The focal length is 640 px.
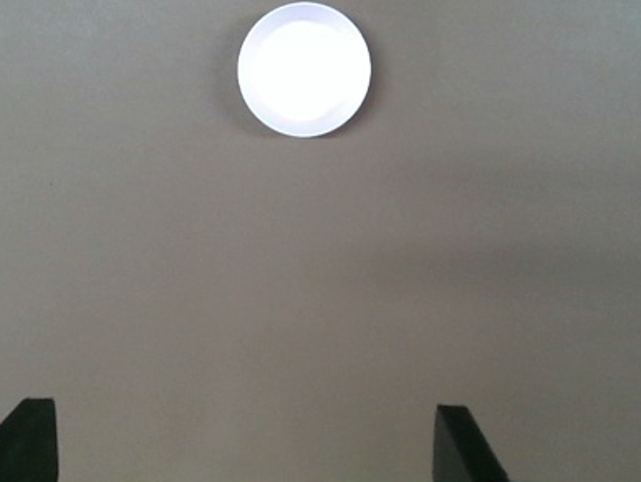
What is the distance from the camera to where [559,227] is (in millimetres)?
660

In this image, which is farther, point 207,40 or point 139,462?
point 139,462

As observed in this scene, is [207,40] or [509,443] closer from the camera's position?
[207,40]

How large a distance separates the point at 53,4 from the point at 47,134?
12.7cm

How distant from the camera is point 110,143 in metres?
0.625

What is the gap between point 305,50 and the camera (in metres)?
0.607

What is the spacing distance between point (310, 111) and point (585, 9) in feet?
0.910

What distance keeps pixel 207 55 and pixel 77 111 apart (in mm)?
142

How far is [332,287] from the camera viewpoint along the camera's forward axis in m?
0.671

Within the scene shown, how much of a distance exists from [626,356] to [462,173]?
10.51 inches

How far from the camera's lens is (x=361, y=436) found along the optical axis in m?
0.716

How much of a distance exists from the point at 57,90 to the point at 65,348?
10.75 inches

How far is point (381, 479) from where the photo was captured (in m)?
0.730

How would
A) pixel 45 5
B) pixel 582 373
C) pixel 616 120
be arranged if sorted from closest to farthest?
pixel 45 5 → pixel 616 120 → pixel 582 373

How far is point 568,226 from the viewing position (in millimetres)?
660

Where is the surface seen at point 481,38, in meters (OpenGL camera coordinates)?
(0.153, 0.194, -0.610)

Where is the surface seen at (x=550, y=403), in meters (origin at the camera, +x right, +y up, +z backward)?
(0.245, -0.172, -0.710)

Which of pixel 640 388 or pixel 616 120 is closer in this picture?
pixel 616 120

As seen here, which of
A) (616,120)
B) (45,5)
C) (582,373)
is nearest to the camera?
(45,5)

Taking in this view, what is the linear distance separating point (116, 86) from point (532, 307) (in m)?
0.477

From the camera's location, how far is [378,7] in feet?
1.968

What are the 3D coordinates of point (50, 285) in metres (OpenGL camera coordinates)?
(-0.283, -0.047, -0.662)

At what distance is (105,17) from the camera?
1.946ft
